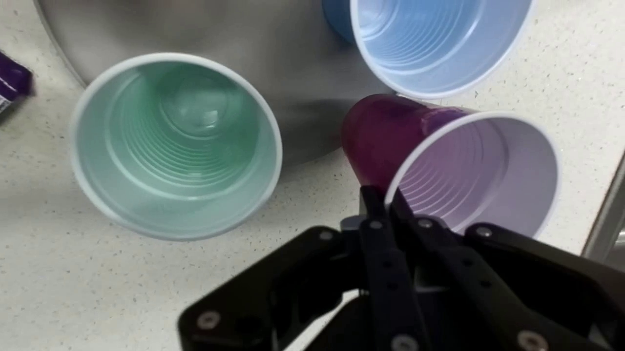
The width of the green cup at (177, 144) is 9 cm.
